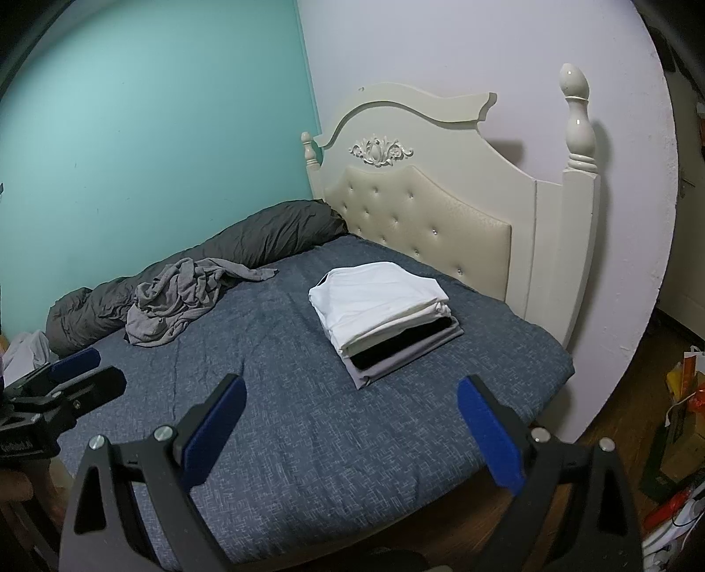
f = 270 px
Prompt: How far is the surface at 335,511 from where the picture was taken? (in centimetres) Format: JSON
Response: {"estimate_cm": 30.6}

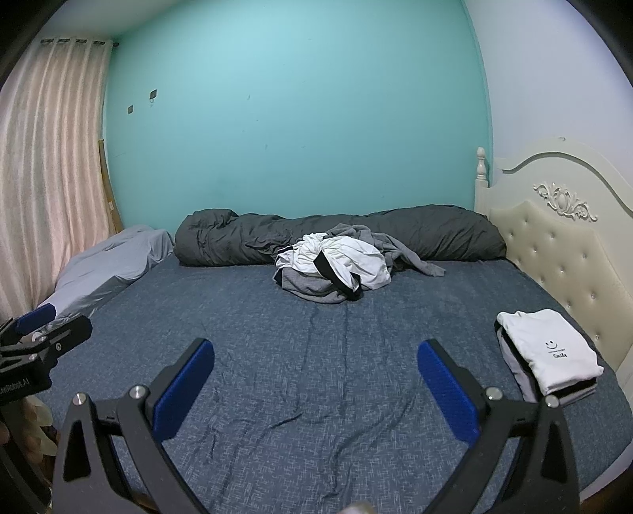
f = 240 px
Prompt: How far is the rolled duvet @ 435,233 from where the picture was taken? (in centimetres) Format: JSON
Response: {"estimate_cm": 103.3}

